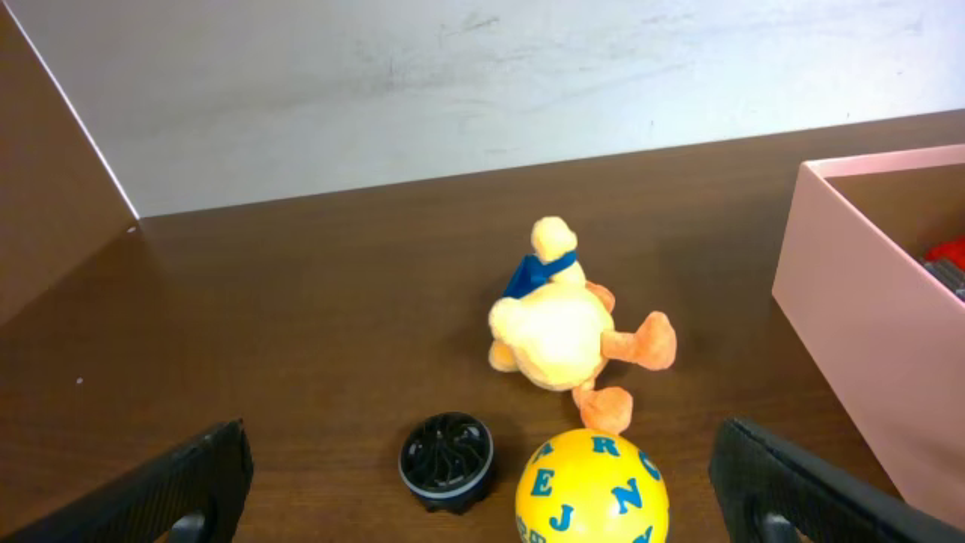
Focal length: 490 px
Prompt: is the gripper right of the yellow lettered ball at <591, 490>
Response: no

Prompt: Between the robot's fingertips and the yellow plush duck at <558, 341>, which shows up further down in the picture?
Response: In the picture, the robot's fingertips appear further down.

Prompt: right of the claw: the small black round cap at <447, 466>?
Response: no

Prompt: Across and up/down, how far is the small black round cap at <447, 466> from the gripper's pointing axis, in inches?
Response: It's 0.8 in left and 5.2 in down.

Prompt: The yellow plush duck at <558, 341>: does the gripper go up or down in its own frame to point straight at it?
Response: Move the gripper down.

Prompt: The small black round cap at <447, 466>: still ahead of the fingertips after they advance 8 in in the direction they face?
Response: no

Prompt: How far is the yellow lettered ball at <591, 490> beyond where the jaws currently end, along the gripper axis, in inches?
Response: I'd say 2.9 in.

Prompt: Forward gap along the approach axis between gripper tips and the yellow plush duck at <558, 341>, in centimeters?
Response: Estimated 16.8 cm.

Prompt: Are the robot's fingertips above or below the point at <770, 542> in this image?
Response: The robot's fingertips appear above the point at <770, 542> in the image.

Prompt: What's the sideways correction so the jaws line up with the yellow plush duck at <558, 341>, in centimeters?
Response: It's 4.3 cm right.

